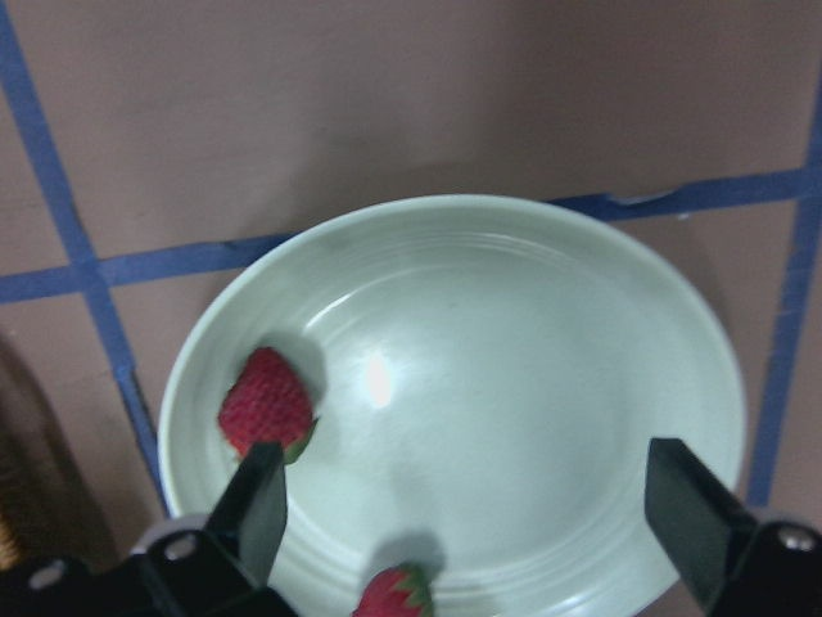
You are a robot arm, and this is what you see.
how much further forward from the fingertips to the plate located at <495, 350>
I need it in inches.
2.0 in.
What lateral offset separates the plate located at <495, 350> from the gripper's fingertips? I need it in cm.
1.3 cm to the right.
